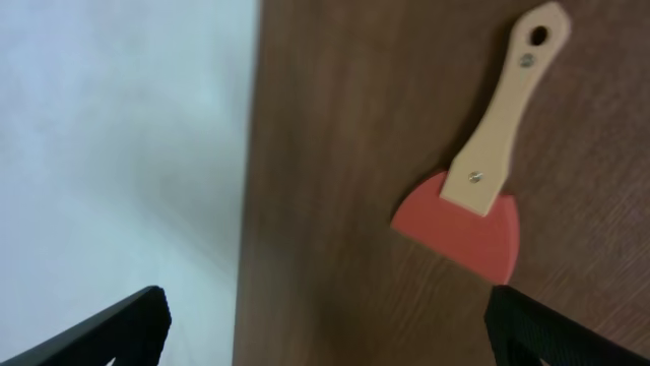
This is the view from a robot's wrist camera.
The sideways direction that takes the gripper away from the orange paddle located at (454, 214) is left.
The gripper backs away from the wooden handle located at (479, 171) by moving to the left.
